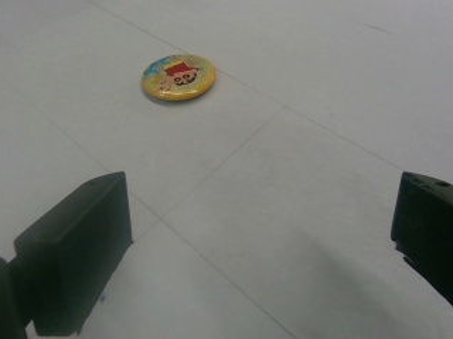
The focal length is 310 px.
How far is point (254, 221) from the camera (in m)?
0.133
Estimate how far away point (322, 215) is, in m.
0.135
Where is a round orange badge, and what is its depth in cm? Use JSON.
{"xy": [177, 78], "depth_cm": 17.8}
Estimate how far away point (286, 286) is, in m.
0.117
